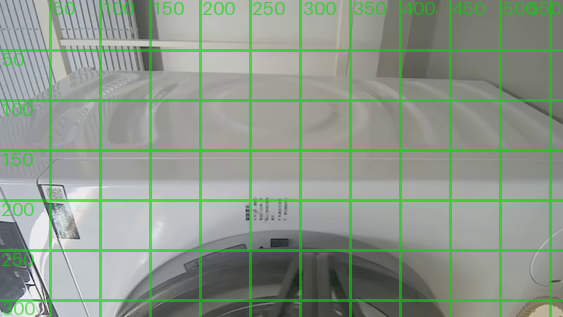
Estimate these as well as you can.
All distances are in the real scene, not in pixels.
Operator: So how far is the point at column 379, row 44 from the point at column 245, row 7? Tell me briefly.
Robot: Roughly 44.5 cm.
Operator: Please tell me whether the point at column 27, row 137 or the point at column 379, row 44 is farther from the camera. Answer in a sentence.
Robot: That would be the point at column 379, row 44.
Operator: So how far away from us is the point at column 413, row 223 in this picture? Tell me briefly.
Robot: 44.1 cm from the camera.
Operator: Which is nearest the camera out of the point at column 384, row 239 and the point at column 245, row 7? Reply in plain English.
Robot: The point at column 384, row 239, by the look of it.
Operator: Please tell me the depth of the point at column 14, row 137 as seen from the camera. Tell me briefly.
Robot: 51.6 cm from the camera.
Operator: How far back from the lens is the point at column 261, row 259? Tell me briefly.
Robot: About 41.7 cm.
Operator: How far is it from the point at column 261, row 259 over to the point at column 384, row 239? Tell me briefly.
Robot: approx 15.1 cm
